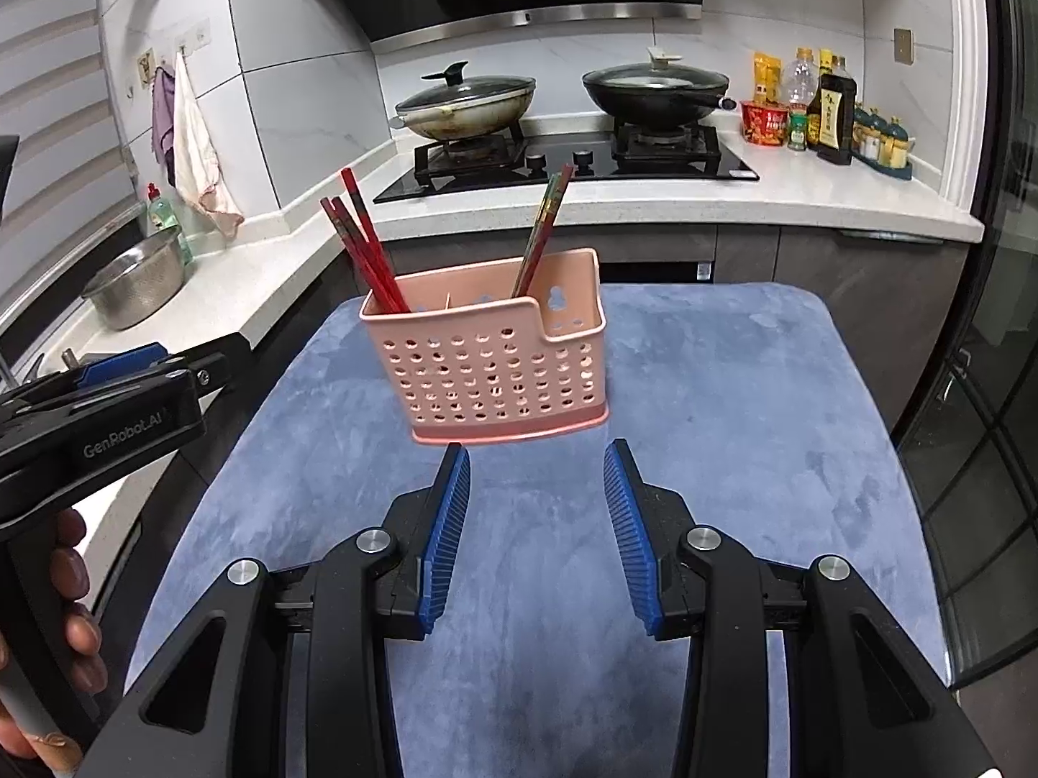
Question: Edge to edge, how wide is the pink holder?
Answer: 0.179 meters

Question: Is the cloth at (x=200, y=185) or is the black hob the farther one from the camera?
Answer: the black hob

